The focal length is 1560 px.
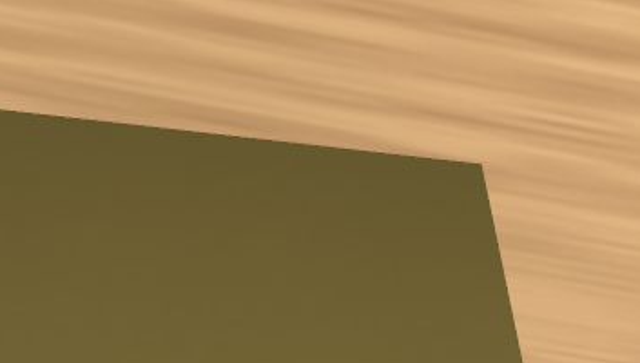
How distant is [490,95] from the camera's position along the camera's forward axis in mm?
135

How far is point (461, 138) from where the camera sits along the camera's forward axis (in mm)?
137

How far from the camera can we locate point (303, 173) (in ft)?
0.438

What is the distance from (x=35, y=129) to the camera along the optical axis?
0.132m
